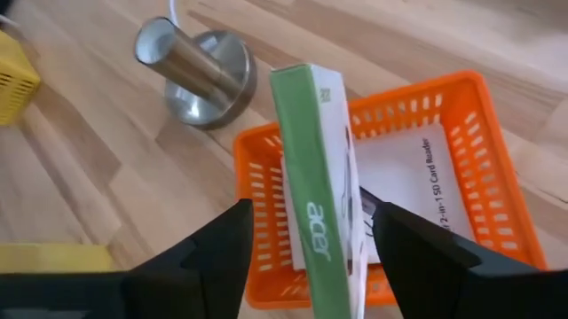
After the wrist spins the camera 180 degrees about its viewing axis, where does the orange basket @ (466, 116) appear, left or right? left
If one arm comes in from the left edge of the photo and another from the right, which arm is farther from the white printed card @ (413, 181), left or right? left
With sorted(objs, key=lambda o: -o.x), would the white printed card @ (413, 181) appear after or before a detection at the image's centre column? before
